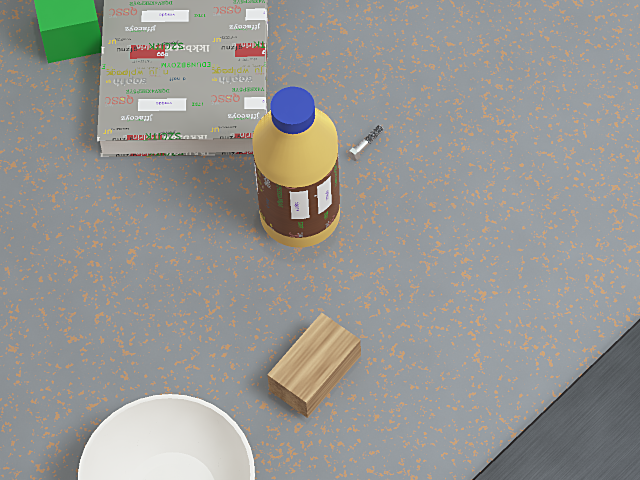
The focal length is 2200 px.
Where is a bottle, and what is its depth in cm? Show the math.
Location: (297, 170)
Edges: (255, 170), (338, 164)
Span in pixels = sqrt((338 - 255)**2 + (170 - 164)**2) = 83 px
True span ~ 5.8 cm
Distance from the camera = focal length * true span / span in pixels = 2200 * 5.8 / 83 = 153.7 cm
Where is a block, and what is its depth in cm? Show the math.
Location: (68, 28)
Edges: (40, 32), (97, 20)
Span in pixels = sqrt((97 - 40)**2 + (32 - 20)**2) = 58 px
True span ~ 4.3 cm
Distance from the camera = focal length * true span / span in pixels = 2200 * 4.3 / 58 = 163.1 cm
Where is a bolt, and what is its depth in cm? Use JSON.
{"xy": [364, 143], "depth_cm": 163.4}
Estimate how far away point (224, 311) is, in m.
1.579
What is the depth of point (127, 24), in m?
1.670
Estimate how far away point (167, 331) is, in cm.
157.3
